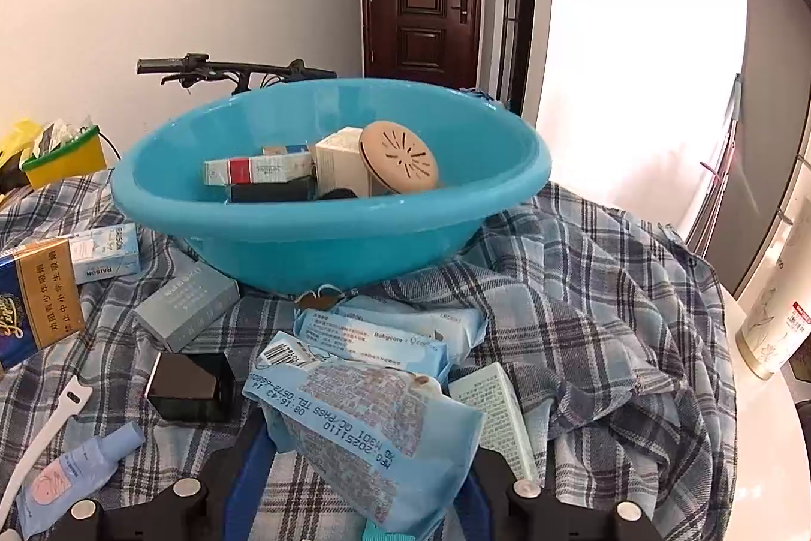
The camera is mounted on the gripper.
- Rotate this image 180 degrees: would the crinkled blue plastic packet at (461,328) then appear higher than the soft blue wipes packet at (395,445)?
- No.
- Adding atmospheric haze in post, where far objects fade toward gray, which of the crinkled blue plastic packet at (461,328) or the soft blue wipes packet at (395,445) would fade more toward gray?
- The crinkled blue plastic packet.
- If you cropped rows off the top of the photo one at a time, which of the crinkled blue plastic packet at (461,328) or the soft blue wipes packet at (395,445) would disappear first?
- The crinkled blue plastic packet.
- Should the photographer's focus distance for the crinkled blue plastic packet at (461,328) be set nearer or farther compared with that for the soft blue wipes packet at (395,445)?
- Farther.
